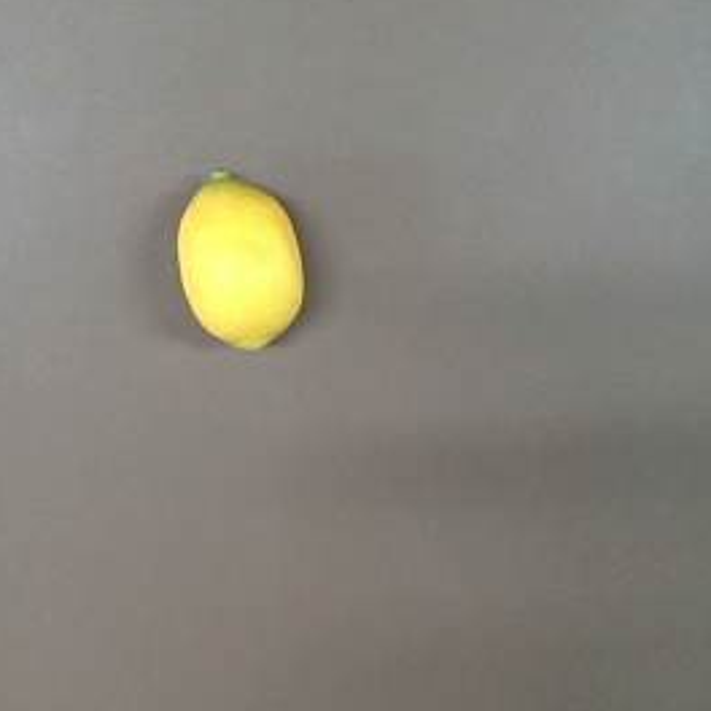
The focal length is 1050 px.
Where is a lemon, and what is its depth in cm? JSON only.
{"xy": [241, 262], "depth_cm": 51.6}
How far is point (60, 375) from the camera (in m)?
0.58
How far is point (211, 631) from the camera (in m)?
0.61
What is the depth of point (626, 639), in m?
0.61
